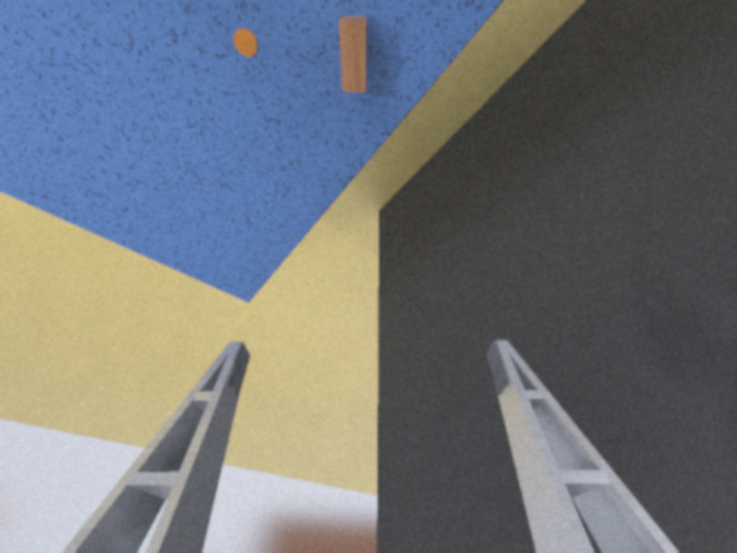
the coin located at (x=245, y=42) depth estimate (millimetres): 314
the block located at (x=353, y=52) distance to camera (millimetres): 291
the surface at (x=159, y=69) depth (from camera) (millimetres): 334
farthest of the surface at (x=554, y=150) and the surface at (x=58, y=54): surface at (x=554, y=150)
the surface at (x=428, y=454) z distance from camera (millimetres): 527
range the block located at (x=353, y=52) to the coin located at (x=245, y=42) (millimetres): 115
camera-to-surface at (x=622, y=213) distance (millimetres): 456
